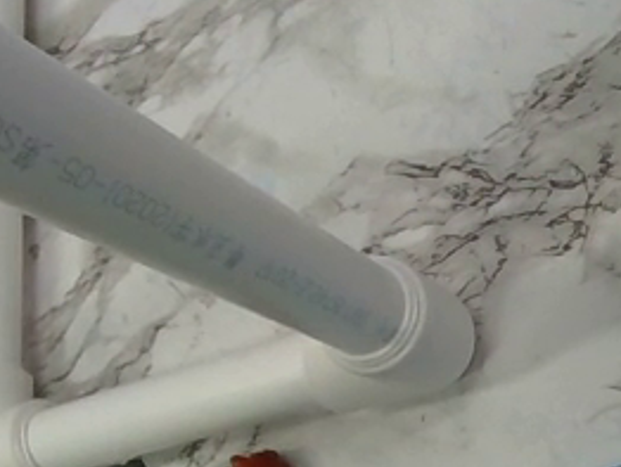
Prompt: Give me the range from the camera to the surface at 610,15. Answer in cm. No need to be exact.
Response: 30 cm

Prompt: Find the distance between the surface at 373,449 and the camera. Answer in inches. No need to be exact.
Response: 12 in

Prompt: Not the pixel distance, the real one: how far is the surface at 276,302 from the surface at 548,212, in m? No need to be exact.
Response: 0.11 m

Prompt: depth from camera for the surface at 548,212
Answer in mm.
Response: 288 mm

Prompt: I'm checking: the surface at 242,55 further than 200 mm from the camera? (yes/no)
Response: yes

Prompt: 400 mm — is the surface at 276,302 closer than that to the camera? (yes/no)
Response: yes

